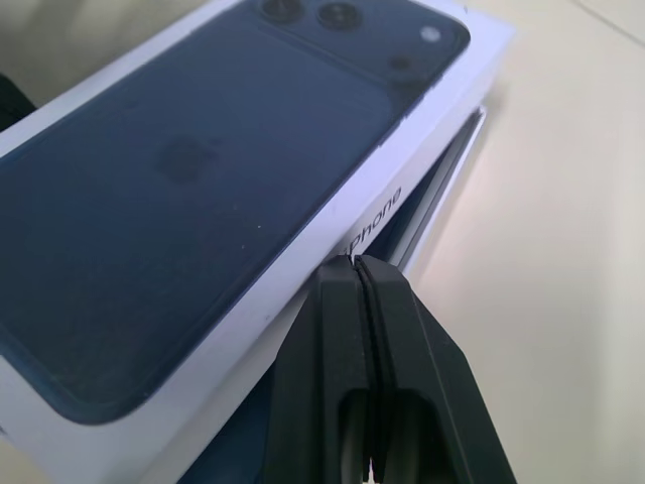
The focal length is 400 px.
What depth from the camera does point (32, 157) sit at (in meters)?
0.10

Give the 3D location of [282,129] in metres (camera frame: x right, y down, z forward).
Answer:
(-0.009, -0.030, 0.105)

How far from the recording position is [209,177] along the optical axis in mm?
97

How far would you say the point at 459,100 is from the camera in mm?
114

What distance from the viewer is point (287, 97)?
111mm

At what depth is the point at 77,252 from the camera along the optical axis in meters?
0.09

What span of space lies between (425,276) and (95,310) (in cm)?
9.5

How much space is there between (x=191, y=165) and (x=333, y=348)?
0.06 meters

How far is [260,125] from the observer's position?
0.11 meters

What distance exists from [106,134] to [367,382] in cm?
9.0

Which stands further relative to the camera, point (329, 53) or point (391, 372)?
point (329, 53)

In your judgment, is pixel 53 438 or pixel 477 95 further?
pixel 477 95

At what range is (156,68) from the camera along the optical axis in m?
0.11

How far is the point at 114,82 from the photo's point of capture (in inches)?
4.33

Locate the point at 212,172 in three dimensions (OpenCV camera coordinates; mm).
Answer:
(-26, -17, 98)

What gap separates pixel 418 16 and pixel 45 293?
13.3cm

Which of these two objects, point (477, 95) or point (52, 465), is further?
point (477, 95)

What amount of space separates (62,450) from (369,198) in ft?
0.26

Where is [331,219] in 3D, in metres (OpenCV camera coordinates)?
(0.003, -0.005, 0.094)

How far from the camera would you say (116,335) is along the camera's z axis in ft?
0.26
